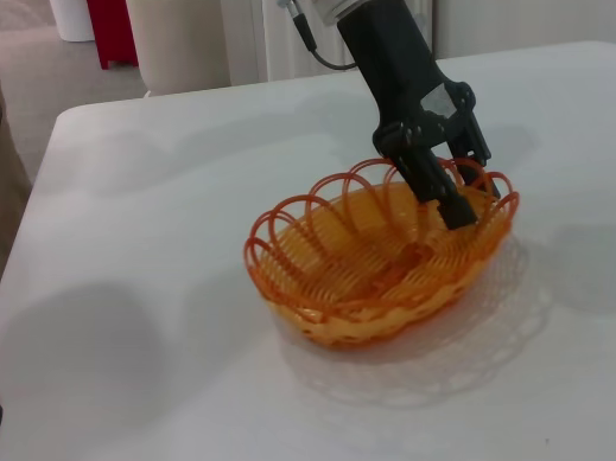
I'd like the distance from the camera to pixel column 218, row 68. Roughly 81.3 inches
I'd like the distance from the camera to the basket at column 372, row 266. Roughly 17.3 inches
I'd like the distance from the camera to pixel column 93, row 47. Roughly 118.6 inches
